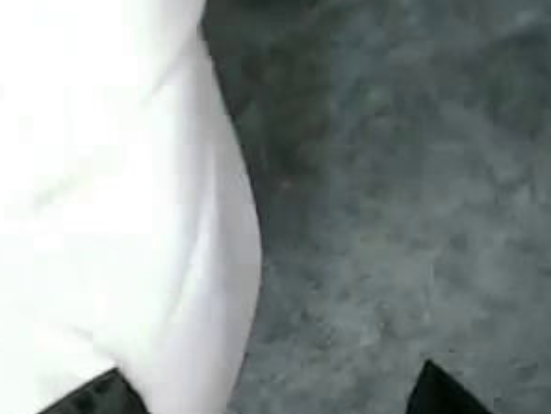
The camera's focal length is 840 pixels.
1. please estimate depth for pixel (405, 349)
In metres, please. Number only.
0.224
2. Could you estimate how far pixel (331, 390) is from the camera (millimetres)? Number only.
230
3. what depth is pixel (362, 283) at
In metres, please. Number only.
0.214
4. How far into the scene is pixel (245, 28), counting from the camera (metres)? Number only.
0.184
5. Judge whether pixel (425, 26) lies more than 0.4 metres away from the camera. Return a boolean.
False
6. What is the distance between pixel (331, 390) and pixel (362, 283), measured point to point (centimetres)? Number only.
3.6
